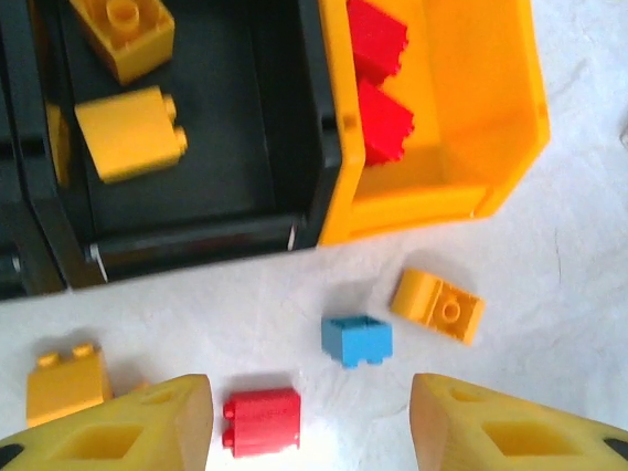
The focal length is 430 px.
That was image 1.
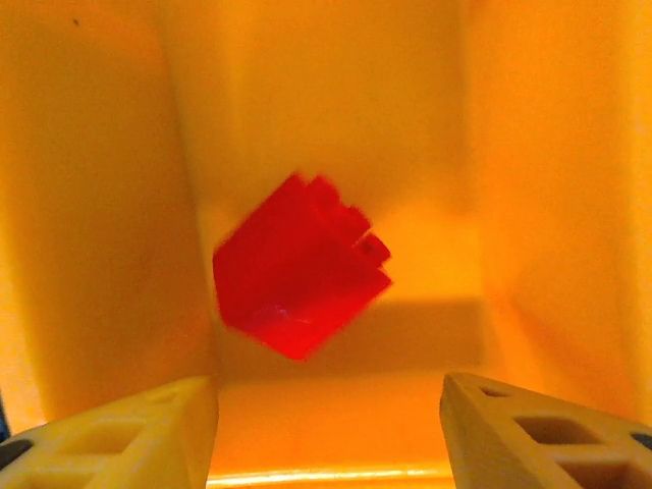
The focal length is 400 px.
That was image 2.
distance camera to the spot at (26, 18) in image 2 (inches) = 3
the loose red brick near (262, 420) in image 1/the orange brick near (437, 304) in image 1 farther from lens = orange brick
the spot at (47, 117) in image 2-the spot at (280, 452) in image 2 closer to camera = spot at (47, 117) in image 2
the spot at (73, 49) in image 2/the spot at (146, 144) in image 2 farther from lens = spot at (146, 144) in image 2
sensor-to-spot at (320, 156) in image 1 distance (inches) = 8
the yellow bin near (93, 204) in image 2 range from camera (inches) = 4
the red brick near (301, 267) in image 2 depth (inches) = 5
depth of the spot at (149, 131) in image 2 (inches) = 5
